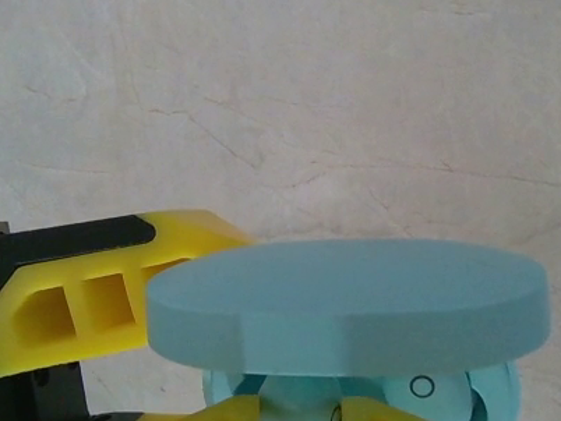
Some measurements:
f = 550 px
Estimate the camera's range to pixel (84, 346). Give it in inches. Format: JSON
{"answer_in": 4.0}
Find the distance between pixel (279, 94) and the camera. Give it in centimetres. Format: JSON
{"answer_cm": 32.2}
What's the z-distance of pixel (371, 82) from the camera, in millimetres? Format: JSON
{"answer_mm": 300}
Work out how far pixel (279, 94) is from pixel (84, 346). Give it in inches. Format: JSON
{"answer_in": 9.5}
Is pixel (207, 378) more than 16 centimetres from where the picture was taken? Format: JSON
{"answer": false}
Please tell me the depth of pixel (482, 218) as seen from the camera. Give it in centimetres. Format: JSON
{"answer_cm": 28.1}
